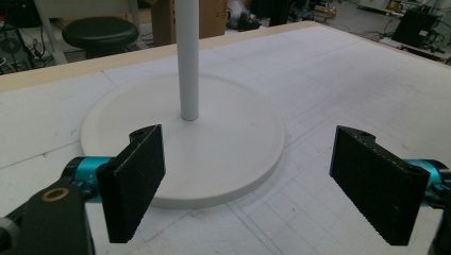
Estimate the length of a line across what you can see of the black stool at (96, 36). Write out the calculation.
Real size ≈ 30.0 cm
Edges: (66, 41), (137, 30)
Size in pixels = √((137 - 66)² + (41 - 30)²) = 72 px
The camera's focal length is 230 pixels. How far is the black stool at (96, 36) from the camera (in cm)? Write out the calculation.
Distance = focal length · real size / size in pixels = 230 · 30.0 / 72 = 95.8 cm
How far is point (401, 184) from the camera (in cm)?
6.6
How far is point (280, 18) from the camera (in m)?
1.680
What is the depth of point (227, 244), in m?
0.160
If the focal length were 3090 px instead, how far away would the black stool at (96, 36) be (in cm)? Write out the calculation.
Distance = focal length · real size / size in pixels = 3090 · 30.0 / 72 = 1287.5 cm
